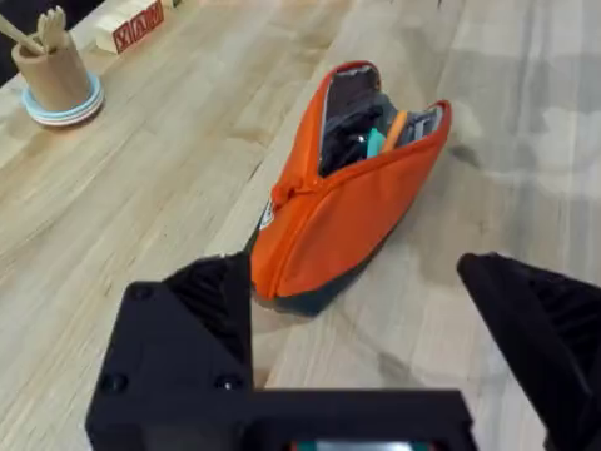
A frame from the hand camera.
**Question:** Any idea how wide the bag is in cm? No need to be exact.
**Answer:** About 10 centimeters

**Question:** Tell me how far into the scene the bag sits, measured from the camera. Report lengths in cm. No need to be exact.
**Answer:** About 32 centimeters

